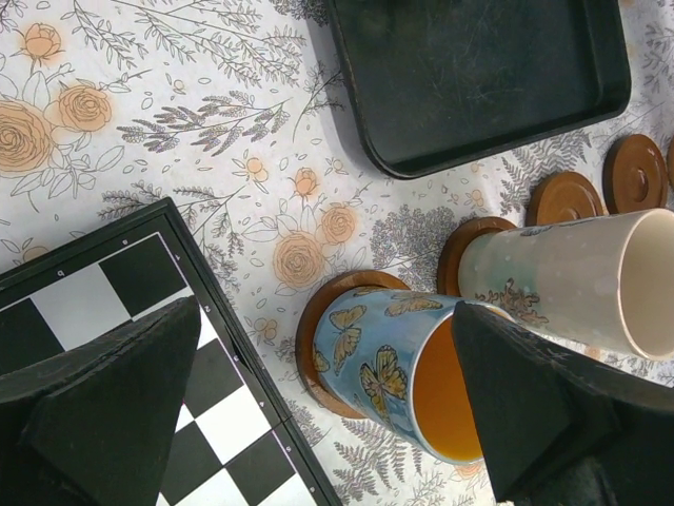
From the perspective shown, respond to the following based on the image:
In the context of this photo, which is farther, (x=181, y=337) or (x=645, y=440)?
(x=181, y=337)

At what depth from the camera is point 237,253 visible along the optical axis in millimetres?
299

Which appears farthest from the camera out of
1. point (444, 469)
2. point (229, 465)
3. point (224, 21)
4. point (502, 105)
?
point (502, 105)

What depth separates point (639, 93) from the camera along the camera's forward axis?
1.714 feet

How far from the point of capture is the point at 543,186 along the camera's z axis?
431 mm

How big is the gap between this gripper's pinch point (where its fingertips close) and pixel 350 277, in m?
0.180

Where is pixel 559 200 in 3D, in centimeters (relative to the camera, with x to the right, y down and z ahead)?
(21.6, -5.1, 44.0)

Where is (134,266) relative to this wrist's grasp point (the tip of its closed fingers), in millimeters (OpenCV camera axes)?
(-110, -13, 102)

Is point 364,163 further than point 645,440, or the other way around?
point 364,163

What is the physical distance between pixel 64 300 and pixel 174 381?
0.485ft

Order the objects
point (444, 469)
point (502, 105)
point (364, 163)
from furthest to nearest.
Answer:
1. point (502, 105)
2. point (444, 469)
3. point (364, 163)

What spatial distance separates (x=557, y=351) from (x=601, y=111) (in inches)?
18.37

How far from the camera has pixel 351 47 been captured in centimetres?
34.0

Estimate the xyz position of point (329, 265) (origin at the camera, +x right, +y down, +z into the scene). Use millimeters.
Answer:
(-6, 9, 331)

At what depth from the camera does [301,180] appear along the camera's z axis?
32.1 centimetres

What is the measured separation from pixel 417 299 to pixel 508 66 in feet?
0.923

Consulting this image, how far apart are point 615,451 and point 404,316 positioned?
6.75 inches

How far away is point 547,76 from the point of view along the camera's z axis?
44.5 cm

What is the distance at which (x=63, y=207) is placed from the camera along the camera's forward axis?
0.252 meters

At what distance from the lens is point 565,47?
1.505 ft

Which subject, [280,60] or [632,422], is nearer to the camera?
[632,422]

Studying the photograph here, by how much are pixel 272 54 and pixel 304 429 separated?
0.864ft

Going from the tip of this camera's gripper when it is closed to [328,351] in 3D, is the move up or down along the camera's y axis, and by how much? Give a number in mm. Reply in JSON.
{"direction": "down", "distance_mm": 42}

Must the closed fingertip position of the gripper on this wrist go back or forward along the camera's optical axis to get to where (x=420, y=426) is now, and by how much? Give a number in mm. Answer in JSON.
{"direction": "forward", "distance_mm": 90}

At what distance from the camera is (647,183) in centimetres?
51.4

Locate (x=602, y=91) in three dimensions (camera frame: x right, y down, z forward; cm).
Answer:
(28.4, -17.2, 48.3)

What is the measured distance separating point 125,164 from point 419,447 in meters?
0.228
